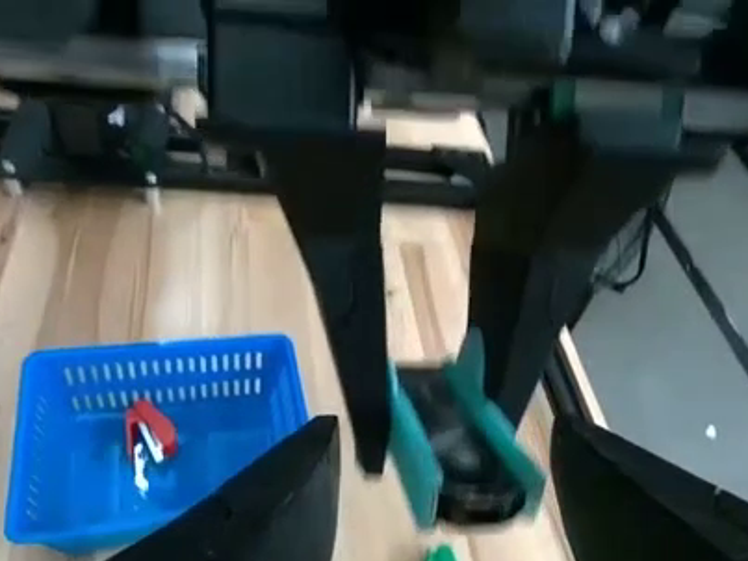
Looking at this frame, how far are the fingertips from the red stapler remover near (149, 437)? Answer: I'd put it at 30.8 centimeters.
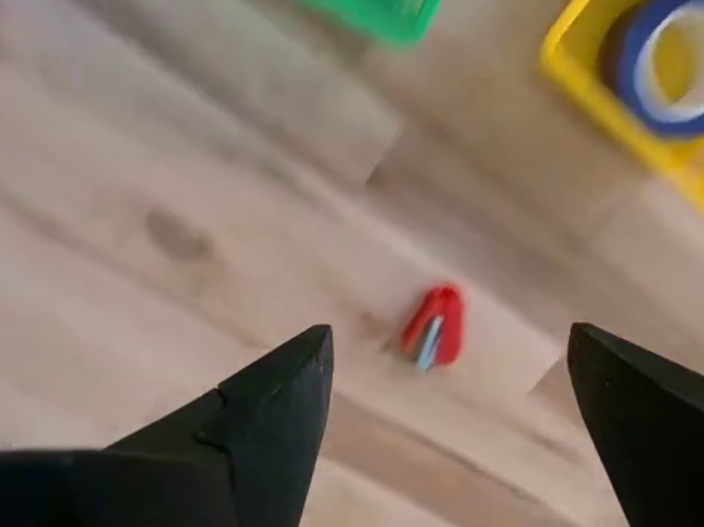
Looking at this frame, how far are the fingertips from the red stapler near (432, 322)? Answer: I'd put it at 15.0 centimeters.
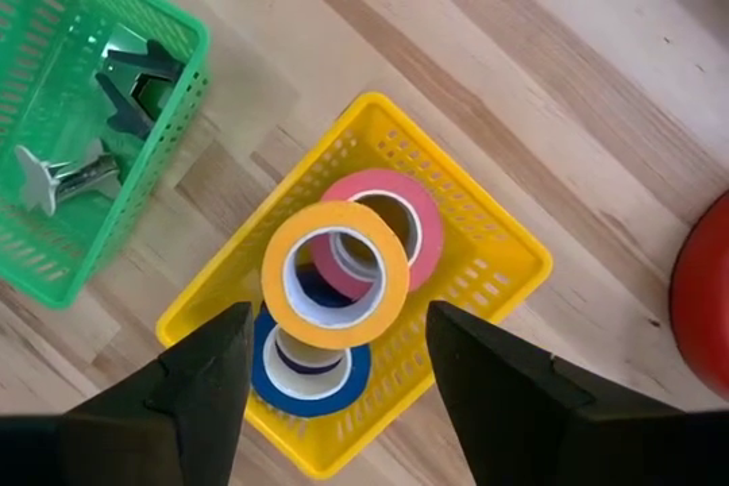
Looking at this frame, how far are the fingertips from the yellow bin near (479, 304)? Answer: I'd put it at 12.3 centimeters.
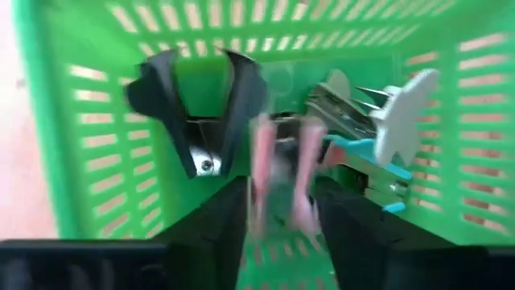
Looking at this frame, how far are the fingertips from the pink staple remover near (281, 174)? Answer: I'd put it at 1.0 centimeters.
